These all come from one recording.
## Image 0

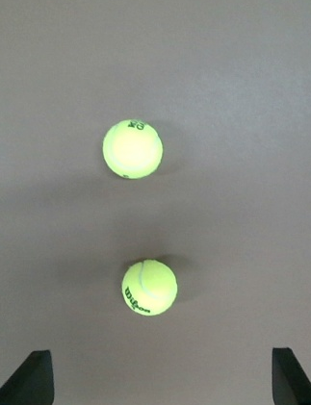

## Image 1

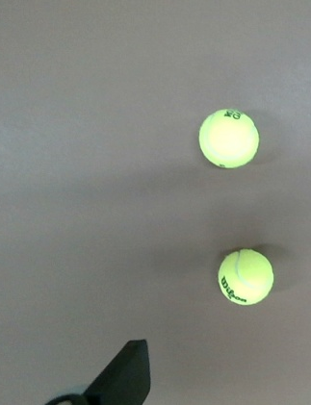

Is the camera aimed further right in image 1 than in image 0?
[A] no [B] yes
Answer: A
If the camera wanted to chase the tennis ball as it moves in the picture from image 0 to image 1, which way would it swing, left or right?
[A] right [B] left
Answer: A
